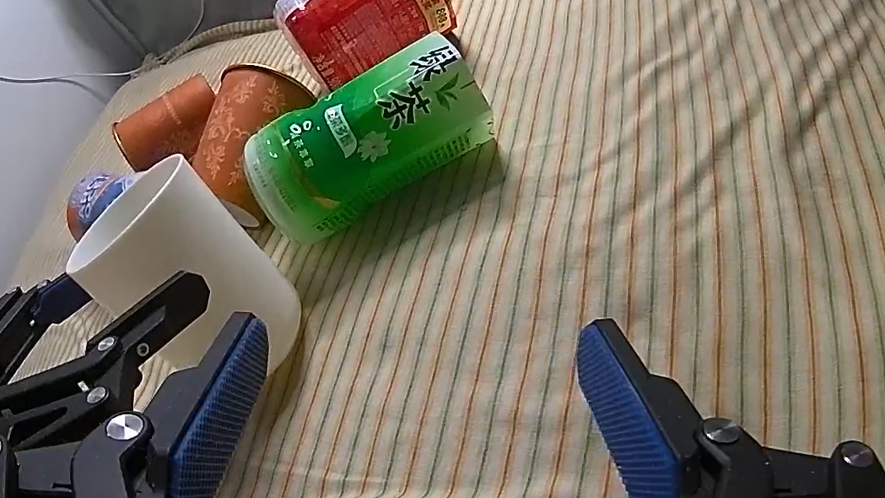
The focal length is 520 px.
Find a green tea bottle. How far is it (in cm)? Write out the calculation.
Pixel: (319, 164)
Opposite edges: (258, 202), (474, 81)
Span in the image = sqrt((474 - 258)^2 + (202 - 81)^2) = 248 px
Physical span ≈ 11.4 cm
Depth = focal length * physical span / span in the image = 520 * 11.4 / 248 = 23.9 cm
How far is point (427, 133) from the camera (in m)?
0.238
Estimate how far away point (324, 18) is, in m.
0.288
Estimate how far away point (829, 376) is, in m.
0.125
